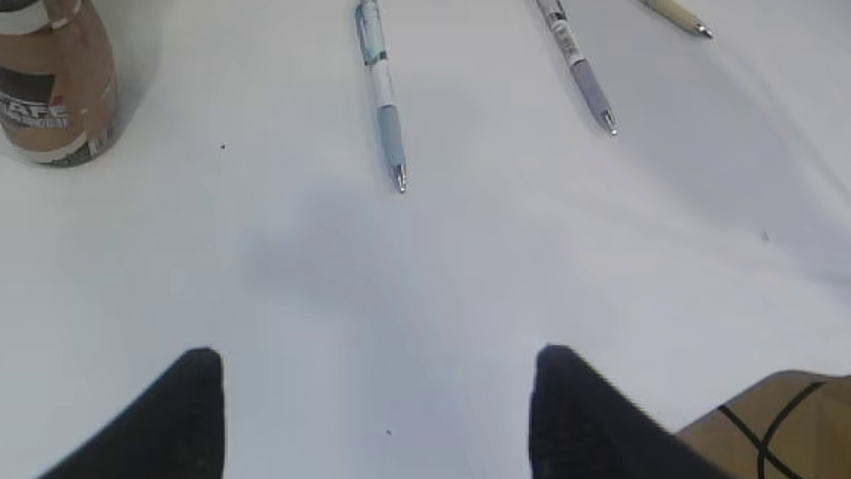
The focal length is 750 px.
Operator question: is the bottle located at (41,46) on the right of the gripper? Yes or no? No.
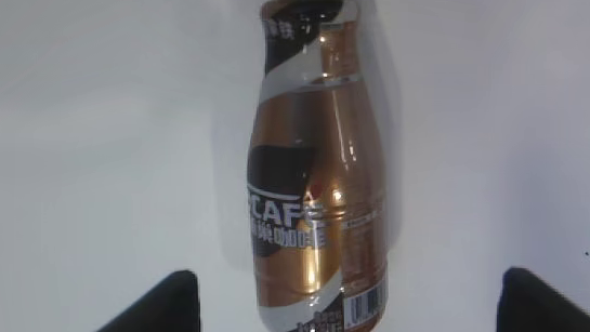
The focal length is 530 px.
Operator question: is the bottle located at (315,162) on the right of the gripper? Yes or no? No.
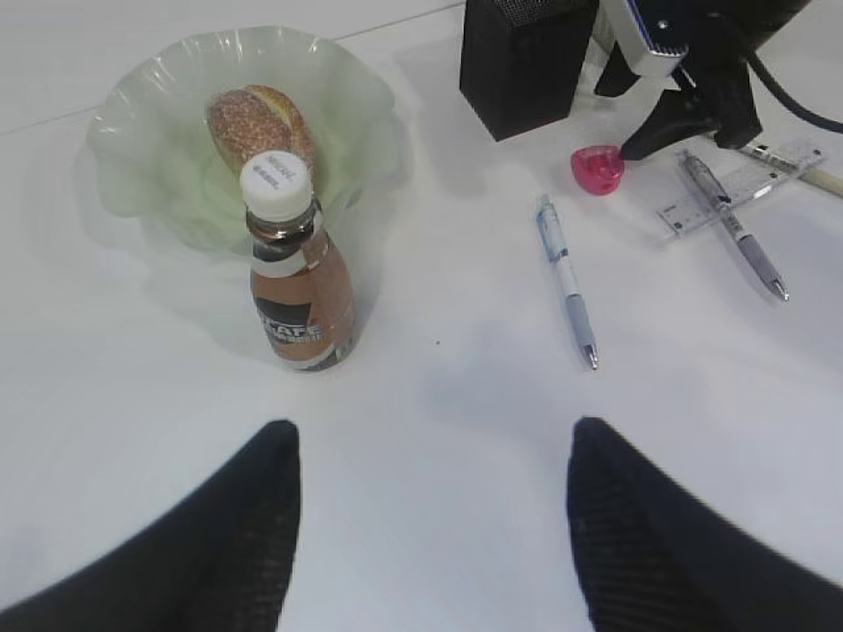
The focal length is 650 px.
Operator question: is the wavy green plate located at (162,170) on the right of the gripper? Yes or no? No.
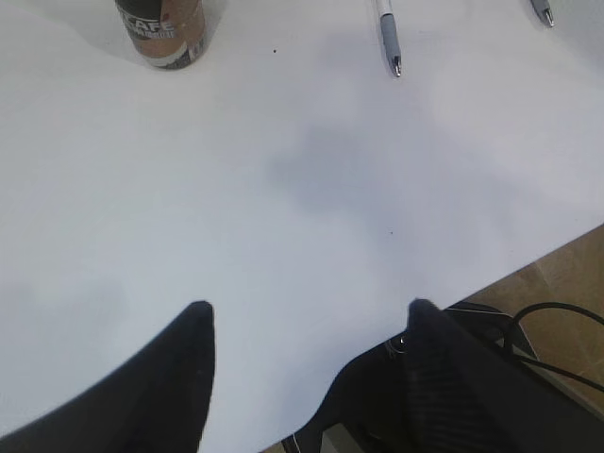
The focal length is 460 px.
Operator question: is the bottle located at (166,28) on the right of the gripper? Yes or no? No.
